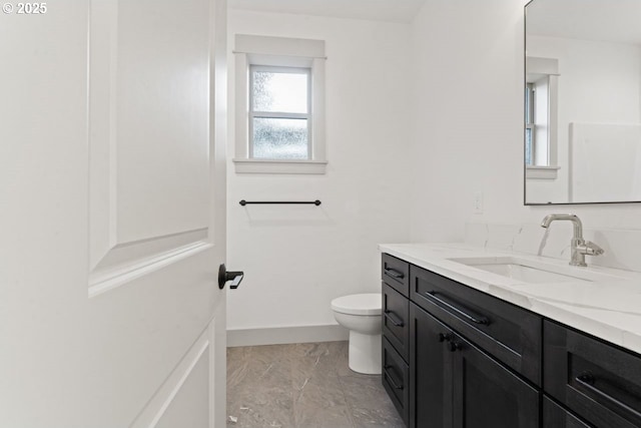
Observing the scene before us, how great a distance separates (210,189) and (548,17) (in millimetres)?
1619

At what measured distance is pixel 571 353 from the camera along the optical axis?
64 cm

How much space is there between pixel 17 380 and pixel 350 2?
2845 millimetres

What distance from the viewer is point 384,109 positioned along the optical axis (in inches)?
107

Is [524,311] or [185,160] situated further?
[524,311]

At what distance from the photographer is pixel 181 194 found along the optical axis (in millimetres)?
548

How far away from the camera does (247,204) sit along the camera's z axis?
2576mm

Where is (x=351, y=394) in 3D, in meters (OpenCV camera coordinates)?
(0.18, 1.06, 1.89)

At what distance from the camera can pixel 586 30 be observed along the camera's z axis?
4.09 feet

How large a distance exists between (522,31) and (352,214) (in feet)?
5.27

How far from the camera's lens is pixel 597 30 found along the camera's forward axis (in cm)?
120

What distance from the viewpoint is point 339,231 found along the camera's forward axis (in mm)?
2678

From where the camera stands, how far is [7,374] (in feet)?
0.74

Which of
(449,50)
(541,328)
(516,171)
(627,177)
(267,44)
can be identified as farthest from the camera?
(267,44)

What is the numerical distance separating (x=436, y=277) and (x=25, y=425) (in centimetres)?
118

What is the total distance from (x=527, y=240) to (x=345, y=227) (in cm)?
142

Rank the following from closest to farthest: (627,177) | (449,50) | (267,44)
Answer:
(627,177) < (449,50) < (267,44)

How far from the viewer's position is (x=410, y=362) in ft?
4.74

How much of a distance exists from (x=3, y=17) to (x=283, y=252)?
2.44 metres

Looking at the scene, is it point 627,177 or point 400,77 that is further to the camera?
point 400,77

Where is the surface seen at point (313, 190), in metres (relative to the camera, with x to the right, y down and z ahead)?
(-0.05, -0.19, 2.65)

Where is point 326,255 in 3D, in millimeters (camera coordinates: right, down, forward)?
(46, 340, 2670)
